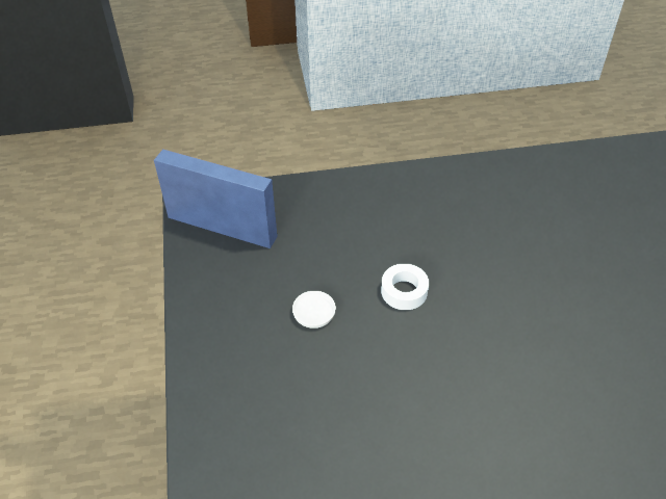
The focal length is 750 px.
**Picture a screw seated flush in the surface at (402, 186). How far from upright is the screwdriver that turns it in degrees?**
0 deg

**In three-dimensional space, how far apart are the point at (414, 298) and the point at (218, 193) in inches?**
10.6 inches

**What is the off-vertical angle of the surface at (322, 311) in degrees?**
90 deg

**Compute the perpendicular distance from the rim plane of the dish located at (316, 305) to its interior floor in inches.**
0.3 inches

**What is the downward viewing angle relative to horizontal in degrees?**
49 deg

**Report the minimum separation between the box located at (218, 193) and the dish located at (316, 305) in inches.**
3.6 inches

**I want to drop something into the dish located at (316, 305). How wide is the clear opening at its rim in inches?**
1.9 inches

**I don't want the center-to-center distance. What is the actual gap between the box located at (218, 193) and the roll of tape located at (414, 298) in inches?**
6.0 inches

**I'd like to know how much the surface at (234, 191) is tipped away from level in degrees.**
90 deg

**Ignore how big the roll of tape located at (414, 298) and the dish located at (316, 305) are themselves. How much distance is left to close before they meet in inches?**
2.4 inches

